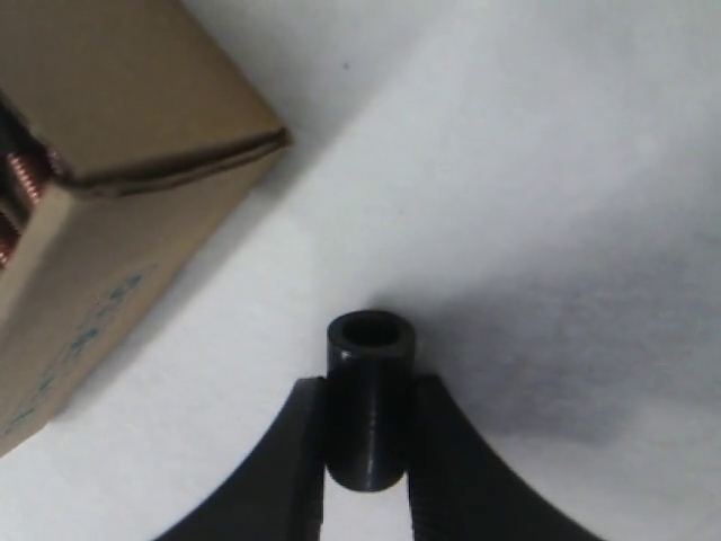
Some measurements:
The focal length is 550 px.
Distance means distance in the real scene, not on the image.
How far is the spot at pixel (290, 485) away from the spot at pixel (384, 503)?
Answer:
6.3cm
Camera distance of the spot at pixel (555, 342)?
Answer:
10.3cm
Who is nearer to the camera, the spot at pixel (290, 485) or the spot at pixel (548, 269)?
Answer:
the spot at pixel (290, 485)
